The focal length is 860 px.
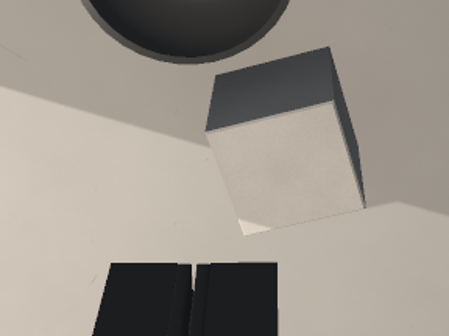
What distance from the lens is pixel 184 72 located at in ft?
1.149

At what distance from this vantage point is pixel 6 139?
373 mm

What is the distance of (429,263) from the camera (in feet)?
1.291

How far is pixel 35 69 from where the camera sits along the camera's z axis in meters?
0.354

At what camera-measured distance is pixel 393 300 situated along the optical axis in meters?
0.406

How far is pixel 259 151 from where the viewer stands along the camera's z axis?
31.2cm

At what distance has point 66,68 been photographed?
35.3 centimetres

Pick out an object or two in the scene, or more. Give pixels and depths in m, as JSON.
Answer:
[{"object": "cube", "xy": [286, 142], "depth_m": 0.309}]

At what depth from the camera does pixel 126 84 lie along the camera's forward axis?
0.355m
